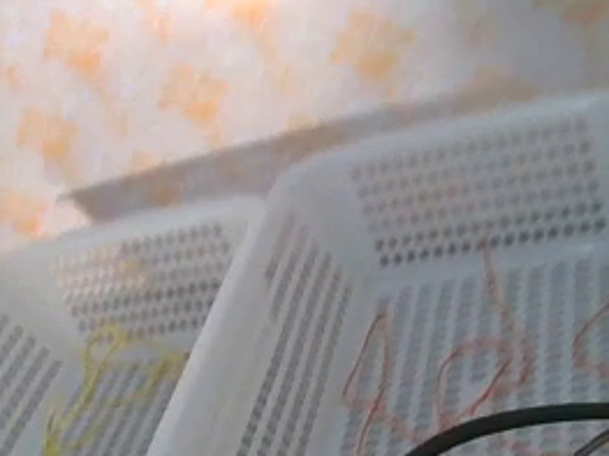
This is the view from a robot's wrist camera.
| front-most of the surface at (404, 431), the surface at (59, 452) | surface at (404, 431) |
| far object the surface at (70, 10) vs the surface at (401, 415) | surface at (70, 10) |
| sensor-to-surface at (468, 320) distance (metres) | 0.60 |
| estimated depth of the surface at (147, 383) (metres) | 0.69 |
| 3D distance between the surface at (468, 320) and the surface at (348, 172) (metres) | 0.14 |
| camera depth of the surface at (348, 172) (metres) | 0.65 |
